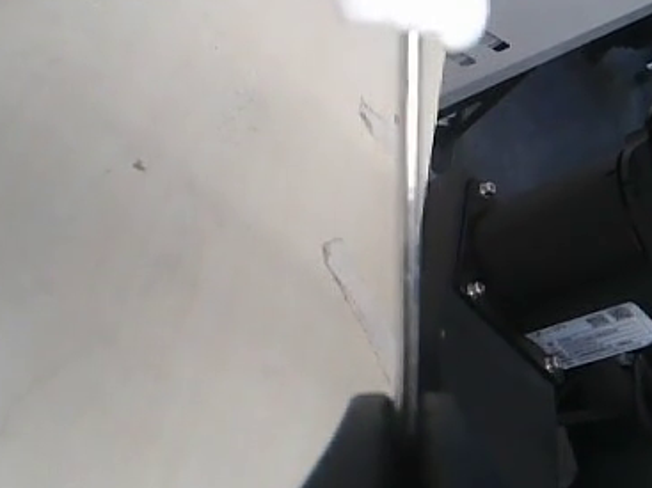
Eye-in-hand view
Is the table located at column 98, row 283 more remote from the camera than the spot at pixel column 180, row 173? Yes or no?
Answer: No
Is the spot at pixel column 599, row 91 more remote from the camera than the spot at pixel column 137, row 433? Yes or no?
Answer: Yes
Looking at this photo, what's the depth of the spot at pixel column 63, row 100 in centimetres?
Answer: 31.2 centimeters
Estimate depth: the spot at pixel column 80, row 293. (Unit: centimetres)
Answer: 28.7 centimeters
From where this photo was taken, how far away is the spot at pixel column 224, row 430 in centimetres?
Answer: 30.8 centimeters
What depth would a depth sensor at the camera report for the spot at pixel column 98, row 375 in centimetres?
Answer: 28.0 centimeters
